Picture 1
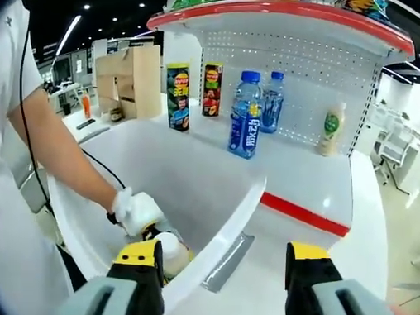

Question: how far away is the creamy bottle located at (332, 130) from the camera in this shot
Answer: 40.7 centimeters.

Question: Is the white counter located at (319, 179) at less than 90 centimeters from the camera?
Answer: Yep.

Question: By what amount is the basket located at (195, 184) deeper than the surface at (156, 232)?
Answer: 8.3 centimeters.

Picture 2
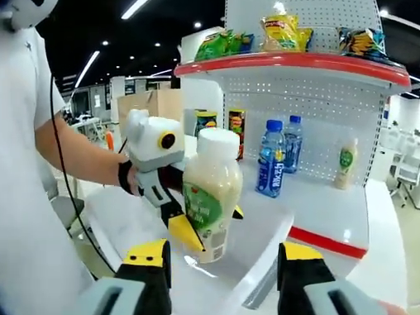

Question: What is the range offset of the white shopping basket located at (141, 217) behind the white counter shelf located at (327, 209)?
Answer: 11.6 centimeters.

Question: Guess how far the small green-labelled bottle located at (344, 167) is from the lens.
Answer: 43.2 centimeters.

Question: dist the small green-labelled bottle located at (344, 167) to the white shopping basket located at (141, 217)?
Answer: 65.7 centimeters.

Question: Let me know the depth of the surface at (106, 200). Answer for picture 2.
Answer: 39.8 centimeters.

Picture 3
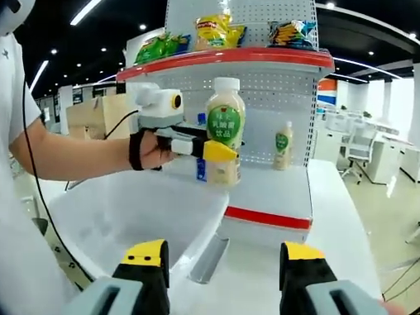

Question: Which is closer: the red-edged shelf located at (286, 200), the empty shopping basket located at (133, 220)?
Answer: The red-edged shelf.

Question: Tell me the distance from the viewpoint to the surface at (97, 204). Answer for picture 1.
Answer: 42.8 centimeters.

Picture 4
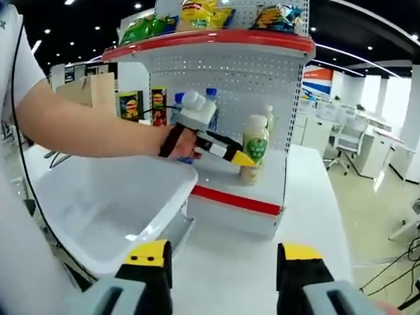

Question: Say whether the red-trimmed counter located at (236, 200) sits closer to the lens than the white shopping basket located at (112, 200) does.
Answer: Yep.

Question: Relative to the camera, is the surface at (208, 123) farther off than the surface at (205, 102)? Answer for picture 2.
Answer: Nope.

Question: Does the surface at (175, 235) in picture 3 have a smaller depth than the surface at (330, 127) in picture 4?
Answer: Yep.

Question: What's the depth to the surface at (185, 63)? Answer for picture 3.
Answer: 40.6 centimeters.

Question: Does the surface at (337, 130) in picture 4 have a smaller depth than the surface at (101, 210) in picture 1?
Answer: Nope.

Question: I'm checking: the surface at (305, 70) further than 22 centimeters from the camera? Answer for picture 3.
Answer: Yep.

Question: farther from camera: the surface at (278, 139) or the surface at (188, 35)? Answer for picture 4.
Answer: The surface at (278, 139).

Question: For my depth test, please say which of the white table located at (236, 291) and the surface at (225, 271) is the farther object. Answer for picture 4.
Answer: The surface at (225, 271).

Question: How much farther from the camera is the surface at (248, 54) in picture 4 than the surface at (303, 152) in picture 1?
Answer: 9.9 centimeters.

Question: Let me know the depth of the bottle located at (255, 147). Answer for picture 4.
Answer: 38.8 centimeters.

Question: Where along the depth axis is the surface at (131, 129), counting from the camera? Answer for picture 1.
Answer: 45.3 centimeters.

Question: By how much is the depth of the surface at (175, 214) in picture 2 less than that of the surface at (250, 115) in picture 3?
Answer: 49.2 centimeters.

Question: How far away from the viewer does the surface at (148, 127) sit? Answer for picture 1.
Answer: 43.6 centimeters.

